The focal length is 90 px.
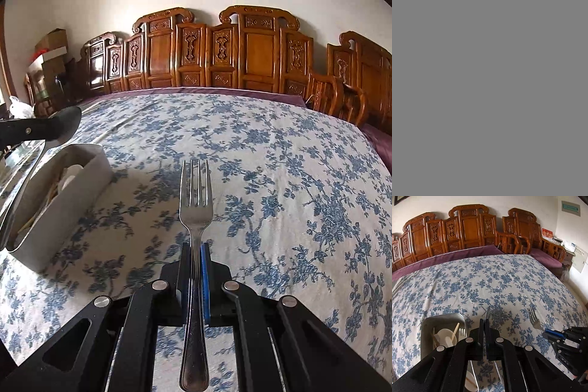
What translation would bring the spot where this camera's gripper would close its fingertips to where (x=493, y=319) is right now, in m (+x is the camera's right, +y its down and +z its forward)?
(0.019, 0.035, 0.146)

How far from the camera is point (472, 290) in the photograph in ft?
1.17

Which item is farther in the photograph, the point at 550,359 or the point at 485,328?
the point at 550,359

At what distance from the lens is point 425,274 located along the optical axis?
1.497 ft

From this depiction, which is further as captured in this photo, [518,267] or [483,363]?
[518,267]

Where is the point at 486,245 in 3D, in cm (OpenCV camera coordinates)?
(-3.5, -65.4, 113.0)

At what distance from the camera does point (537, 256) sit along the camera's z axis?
2.976ft

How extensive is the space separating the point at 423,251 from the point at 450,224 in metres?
0.50

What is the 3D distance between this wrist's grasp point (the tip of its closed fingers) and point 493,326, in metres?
0.14

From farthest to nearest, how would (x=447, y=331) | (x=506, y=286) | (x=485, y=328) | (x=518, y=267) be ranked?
1. (x=518, y=267)
2. (x=506, y=286)
3. (x=447, y=331)
4. (x=485, y=328)

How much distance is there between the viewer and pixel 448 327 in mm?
239

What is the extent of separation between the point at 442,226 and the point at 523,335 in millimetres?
1330

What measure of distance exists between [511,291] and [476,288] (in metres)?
0.14

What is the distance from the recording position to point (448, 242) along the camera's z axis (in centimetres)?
96.3

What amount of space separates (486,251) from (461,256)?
0.28m

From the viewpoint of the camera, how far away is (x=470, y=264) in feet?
1.68

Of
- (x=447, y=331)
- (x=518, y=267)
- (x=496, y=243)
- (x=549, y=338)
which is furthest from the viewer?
(x=496, y=243)

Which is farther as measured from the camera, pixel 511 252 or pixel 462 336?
pixel 511 252

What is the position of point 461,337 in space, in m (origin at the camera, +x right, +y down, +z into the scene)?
(-0.071, 0.112, 0.211)

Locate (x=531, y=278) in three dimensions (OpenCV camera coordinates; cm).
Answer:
(20.9, -7.9, 43.6)

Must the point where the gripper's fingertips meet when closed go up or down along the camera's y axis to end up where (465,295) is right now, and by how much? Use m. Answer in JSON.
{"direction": "up", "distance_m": 0.036}

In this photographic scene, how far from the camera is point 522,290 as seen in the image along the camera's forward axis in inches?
14.46

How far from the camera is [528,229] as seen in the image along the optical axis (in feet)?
3.63

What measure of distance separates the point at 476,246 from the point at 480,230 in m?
0.24

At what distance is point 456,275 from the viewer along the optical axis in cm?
43.5

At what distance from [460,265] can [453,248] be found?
73.1 centimetres

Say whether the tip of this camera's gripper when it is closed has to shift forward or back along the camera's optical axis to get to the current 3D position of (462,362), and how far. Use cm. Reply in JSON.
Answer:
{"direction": "back", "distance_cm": 8.0}
